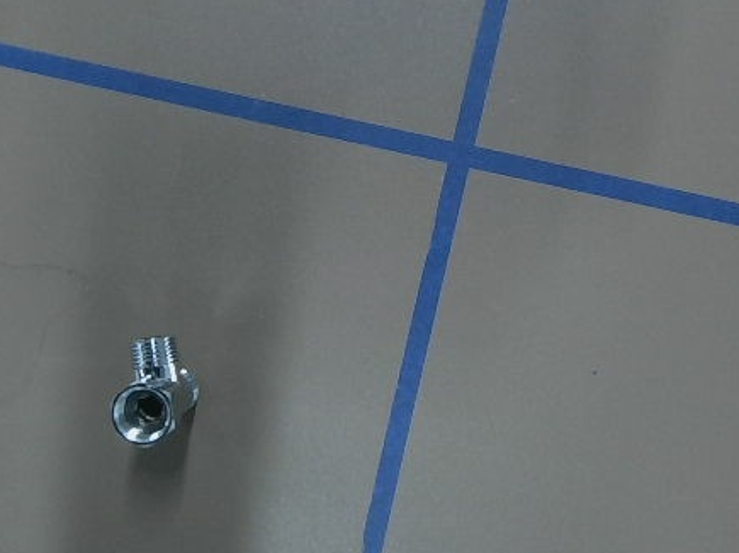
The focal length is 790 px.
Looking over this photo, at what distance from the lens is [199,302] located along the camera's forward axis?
0.358 metres

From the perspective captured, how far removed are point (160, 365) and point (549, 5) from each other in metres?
0.232

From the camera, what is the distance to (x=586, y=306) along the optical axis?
361 millimetres

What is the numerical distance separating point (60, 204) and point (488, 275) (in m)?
0.197

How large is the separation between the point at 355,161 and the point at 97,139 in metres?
0.117

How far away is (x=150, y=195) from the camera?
356 mm

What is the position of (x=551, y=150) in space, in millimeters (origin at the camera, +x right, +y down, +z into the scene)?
(82, -57, 358)

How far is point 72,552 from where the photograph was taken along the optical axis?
14.14 inches

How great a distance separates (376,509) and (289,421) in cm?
5.7

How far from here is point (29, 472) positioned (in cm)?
35.8

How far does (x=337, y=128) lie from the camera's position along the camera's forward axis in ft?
1.169

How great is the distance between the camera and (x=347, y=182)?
14.06 inches

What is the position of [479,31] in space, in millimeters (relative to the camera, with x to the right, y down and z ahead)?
(49, -110, 356)

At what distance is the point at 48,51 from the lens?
1.157ft

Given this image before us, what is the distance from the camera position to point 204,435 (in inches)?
14.14

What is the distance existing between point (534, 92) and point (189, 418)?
216 millimetres

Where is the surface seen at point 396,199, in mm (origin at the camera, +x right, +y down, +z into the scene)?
(12, -35, 358)

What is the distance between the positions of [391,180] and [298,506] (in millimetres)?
156
